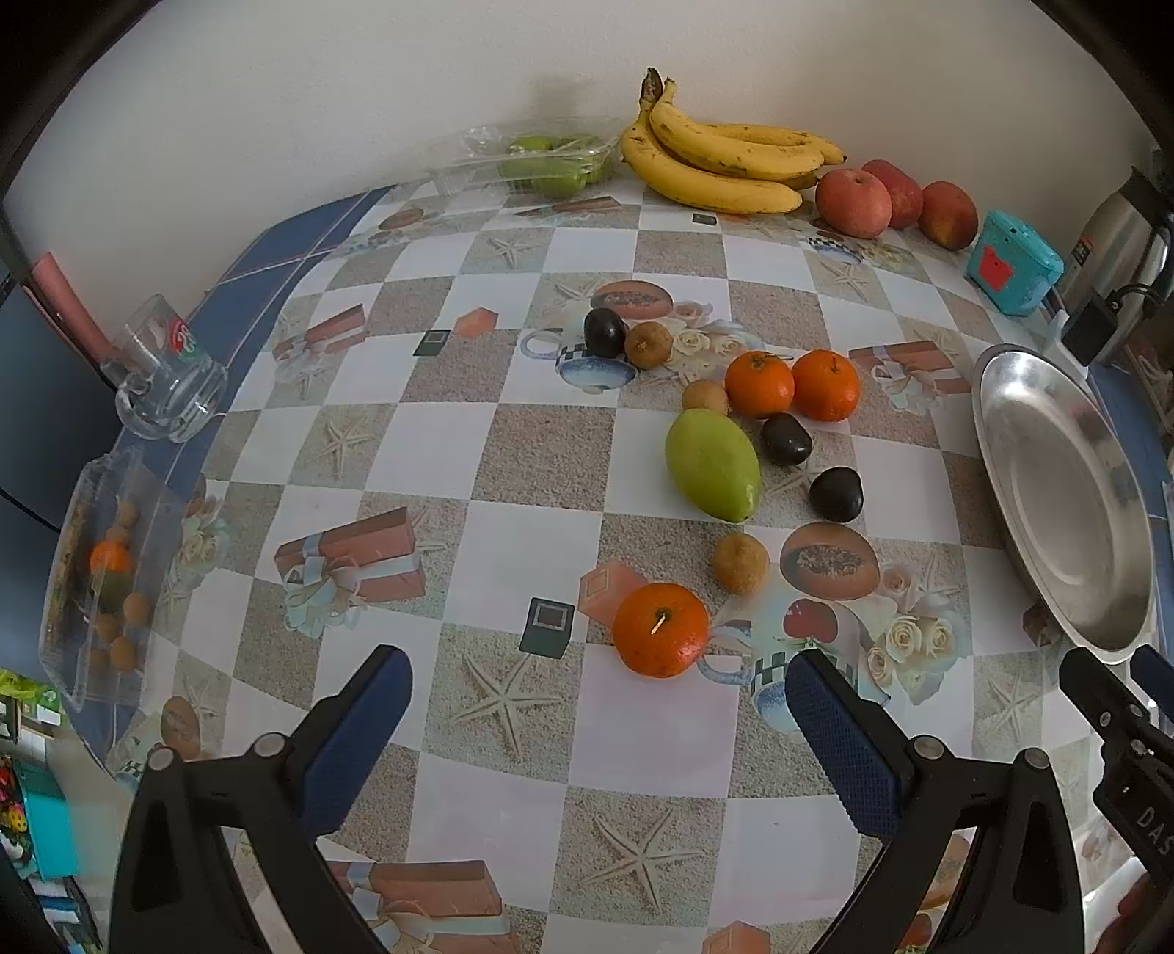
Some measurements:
**Estimate how far from the lens the round orange fruit at column 662, row 624 is. Measure in metres. No need to be exact.**
0.16

**To grasp the round orange fruit at column 662, row 624, what opening width is needed (metres)? No need to be exact.**
0.04

**I want to know how far the green fruit at column 711, row 459 is from the camera. Measure in metres. No need to be exact.**
0.18

**how far away is the green fruit at column 711, row 459 from the round orange fruit at column 662, row 624
Measure in metres. No need to be exact.**
0.07

**the green fruit at column 711, row 459 how wide
Measure in metres. No need to be exact.**
0.05

